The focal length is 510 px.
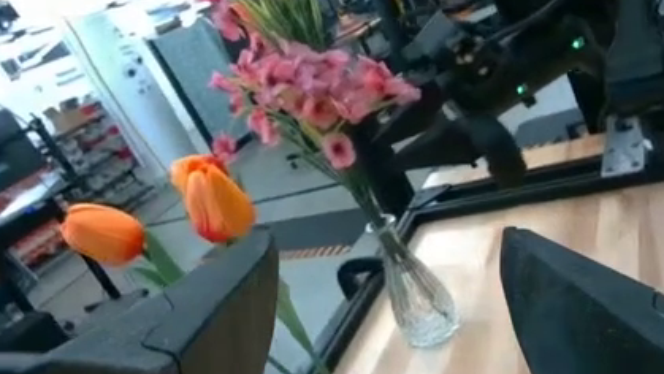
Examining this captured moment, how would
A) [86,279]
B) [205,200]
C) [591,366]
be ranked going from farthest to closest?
[86,279] > [205,200] > [591,366]

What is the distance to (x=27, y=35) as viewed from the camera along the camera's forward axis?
16.525 ft

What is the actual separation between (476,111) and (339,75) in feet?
0.40

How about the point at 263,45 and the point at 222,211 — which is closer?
the point at 222,211

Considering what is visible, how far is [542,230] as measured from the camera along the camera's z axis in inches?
25.50

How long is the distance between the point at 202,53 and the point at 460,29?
17.264 feet

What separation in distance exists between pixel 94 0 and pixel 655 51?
5.75 metres

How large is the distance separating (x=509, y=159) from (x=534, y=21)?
0.12 meters

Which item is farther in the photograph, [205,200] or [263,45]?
[263,45]

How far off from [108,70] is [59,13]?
2.322ft

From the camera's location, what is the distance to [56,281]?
4.56 metres

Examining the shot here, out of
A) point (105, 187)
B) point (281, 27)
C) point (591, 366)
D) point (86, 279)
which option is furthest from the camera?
point (105, 187)

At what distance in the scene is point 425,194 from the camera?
2.818ft

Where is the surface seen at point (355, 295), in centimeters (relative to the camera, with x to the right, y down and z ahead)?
(3.2, 14.4, 69.2)

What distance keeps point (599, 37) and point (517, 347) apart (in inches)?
11.82

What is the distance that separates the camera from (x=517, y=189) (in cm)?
74.0

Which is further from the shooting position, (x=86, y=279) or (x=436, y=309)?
(x=86, y=279)

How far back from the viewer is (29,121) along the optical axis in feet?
9.55

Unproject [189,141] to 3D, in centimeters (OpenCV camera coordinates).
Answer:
(-157.4, -50.5, 570.7)

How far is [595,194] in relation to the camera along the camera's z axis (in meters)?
0.66

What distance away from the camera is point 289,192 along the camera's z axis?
429.9 centimetres

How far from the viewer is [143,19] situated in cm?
547.2

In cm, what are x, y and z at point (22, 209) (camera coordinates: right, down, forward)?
(-171.5, 12.5, 289.0)
